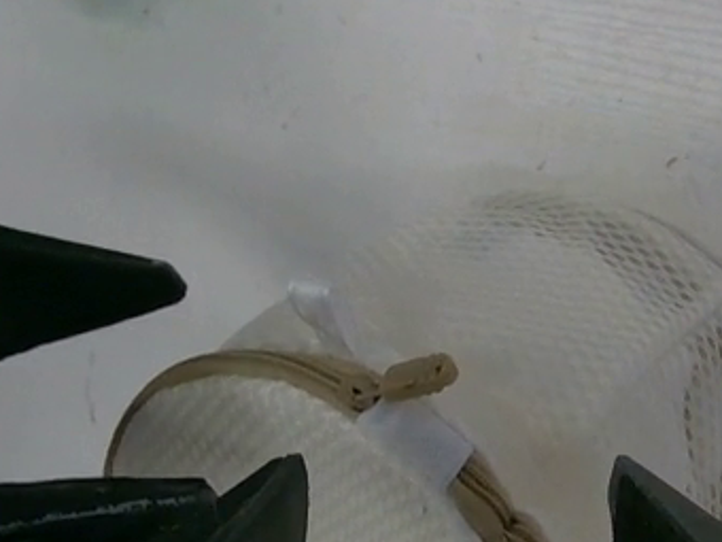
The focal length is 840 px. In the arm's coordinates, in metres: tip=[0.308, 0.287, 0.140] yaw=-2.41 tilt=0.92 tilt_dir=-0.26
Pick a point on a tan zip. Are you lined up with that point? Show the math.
Tan zip: pixel (347, 385)
Where the gripper would land if it went straight down: (596, 394)
Gap right in the picture ≈ -0.039 m
Gap up in the picture ≈ 0.005 m
Picture right, in the arm's axes = (cos(yaw), sin(yaw)) = (cos(-2.41), sin(-2.41)) = (-0.744, -0.668)
Picture up, in the arm's axes = (-sin(yaw), cos(yaw)) = (0.668, -0.744)
Move = gap right × picture right + gap up × picture up = -0.039 × (-0.744, -0.668) + 0.005 × (0.668, -0.744) = (0.032, 0.022) m
New position = tip + move = (0.308, 0.287) + (0.032, 0.022) = (0.340, 0.309) m
Distance to move = √(0.032² + 0.022²) = 0.039 m
Lined up (within 0.02 m)? 0.039 ≥ 0.02, so no
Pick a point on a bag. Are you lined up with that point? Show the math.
Bag: pixel (536, 334)
Where the gripper would land if it went straight down: (596, 394)
Gap right in the picture ≈ -0.018 m
Gap up in the picture ≈ 0.012 m
Picture right, in the arm's axes = (cos(yaw), sin(yaw)) = (cos(-2.41), sin(-2.41)) = (-0.744, -0.668)
Picture up, in the arm's axes = (-sin(yaw), cos(yaw)) = (0.668, -0.744)
Move = gap right × picture right + gap up × picture up = -0.018 × (-0.744, -0.668) + 0.012 × (0.668, -0.744) = (0.021, 0.003) m
New position = tip + move = (0.308, 0.287) + (0.021, 0.003) = (0.329, 0.290) m
Distance to move = √(0.021² + 0.003²) = 0.021 m
Lined up (within 0.02 m)? 0.021 ≥ 0.02, so no
